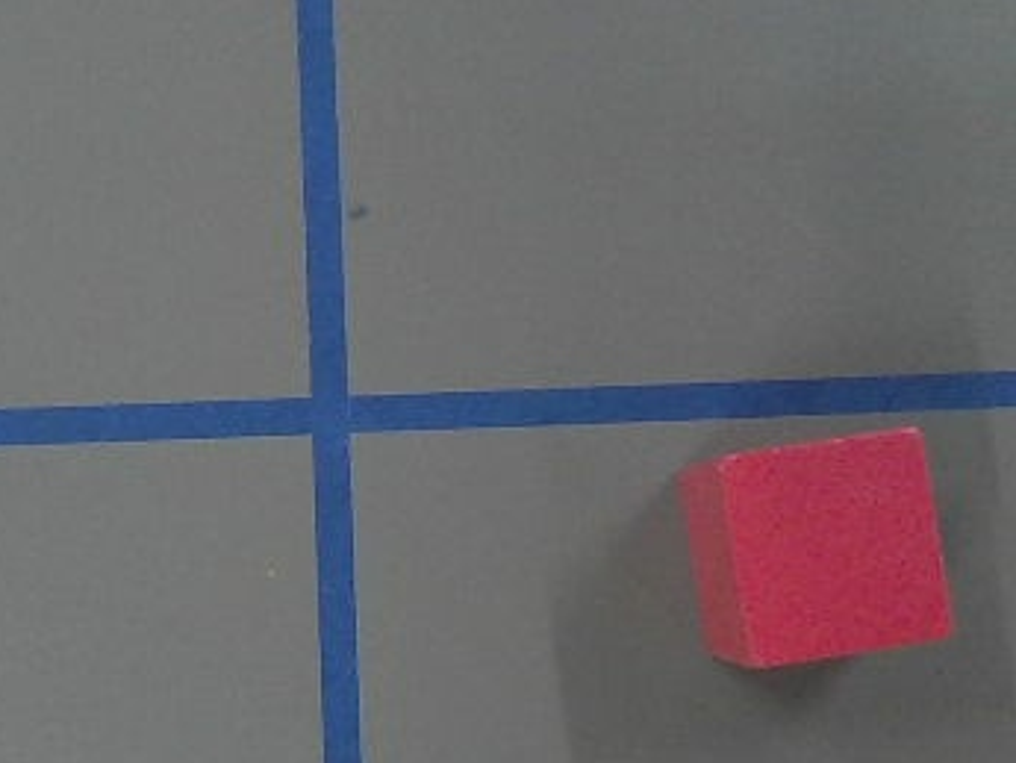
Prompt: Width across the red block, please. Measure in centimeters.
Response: 6.0

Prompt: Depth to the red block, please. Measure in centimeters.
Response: 32.2

